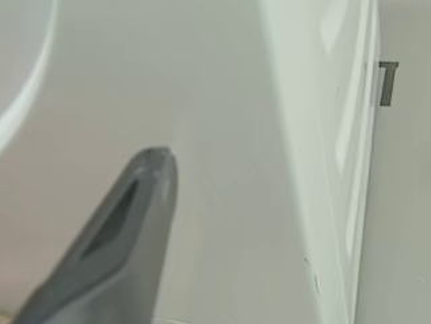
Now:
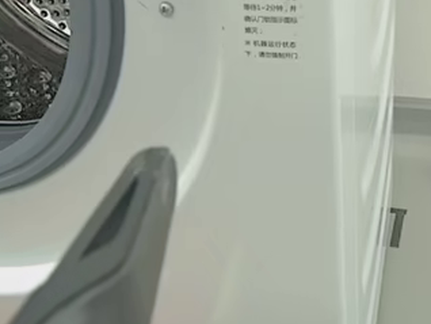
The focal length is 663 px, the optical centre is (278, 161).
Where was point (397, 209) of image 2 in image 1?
[388, 63]
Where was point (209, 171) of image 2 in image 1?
[73, 24]
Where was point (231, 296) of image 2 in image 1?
hidden
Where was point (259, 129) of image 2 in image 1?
out of view
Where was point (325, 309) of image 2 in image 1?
[273, 204]
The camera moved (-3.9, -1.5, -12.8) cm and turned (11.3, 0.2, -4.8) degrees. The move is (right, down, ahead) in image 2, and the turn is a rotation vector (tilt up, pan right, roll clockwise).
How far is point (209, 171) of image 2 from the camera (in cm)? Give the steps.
Same point in image 1: (73, 24)
Lens distortion: small
Without the rotation = (73, 24) rotated by (-11.3, -0.2, 4.8) degrees = (82, 140)
Parallax in x = 82 − 209 = -127 px
Pixels from centre = 82 − 278 = -196 px
Depth = (focal length × move right − pixels from centre × move ahead) ÷ parallax = (663 × (-3.9) − (-196) × (-12.8)) ÷ (-127) = (-2585.7 − 2508.8) ÷ (-127) = -5094.5 ÷ (-127) = 40.1 cm
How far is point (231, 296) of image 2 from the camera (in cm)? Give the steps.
Same point in image 1: hidden, so can't triangulate
Depth by eye ≈ 44.8 cm
